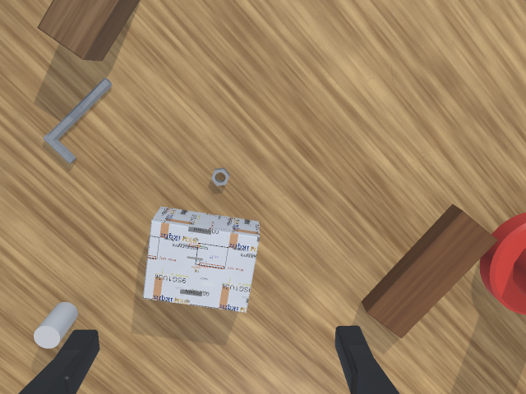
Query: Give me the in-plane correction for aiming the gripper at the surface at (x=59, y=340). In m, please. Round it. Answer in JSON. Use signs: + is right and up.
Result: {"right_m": -0.14, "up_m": -0.12}
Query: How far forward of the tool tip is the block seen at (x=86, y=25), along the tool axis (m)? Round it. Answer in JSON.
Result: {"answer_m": 0.18}
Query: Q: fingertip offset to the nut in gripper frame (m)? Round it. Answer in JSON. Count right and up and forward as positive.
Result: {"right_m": -0.01, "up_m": 0.00, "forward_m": 0.22}
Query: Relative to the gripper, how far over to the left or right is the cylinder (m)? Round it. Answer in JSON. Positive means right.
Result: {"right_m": -0.14}
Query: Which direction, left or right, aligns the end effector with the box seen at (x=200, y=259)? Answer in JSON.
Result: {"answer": "left"}
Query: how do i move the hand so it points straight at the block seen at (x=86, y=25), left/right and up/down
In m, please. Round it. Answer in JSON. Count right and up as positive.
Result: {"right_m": -0.09, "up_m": 0.12}
